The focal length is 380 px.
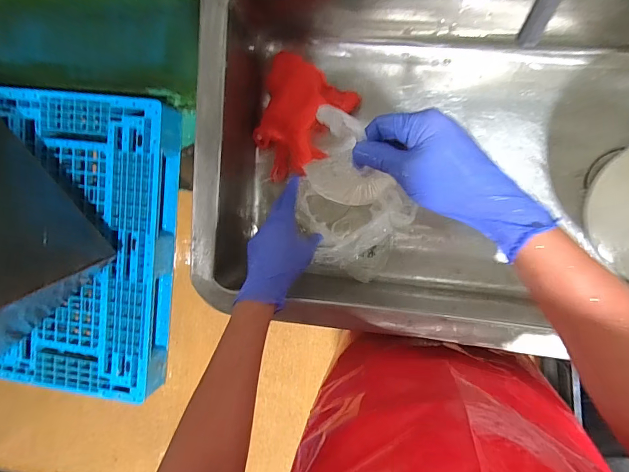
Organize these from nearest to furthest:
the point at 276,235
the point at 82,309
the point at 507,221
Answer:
the point at 507,221 → the point at 276,235 → the point at 82,309

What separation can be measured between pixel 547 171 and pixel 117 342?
4.828ft

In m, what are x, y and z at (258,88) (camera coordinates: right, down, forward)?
(-0.102, -0.269, 0.691)

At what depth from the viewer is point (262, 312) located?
1.510ft

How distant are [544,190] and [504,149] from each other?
3.91 inches

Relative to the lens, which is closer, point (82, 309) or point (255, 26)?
point (255, 26)

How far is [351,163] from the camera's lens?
0.37 metres

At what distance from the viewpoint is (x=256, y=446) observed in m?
1.51

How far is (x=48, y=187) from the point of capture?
117.1cm

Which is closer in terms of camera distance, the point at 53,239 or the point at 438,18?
the point at 438,18

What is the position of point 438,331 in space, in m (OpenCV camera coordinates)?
(0.171, 0.133, 0.524)

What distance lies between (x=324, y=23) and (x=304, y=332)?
1.11m

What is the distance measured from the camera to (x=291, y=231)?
53.0 centimetres

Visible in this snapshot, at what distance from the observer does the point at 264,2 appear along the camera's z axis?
2.046ft

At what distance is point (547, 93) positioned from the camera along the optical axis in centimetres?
64.6

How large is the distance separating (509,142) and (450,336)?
1.202 ft

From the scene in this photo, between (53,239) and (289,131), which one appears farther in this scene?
(53,239)

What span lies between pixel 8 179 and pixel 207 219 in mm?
858

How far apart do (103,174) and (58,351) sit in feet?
2.41

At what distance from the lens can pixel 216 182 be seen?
55.0 centimetres

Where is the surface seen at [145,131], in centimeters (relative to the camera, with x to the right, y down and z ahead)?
(-58.3, -36.0, 131.1)

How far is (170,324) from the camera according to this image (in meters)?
1.55

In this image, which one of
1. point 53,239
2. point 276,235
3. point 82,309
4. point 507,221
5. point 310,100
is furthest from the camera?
point 82,309
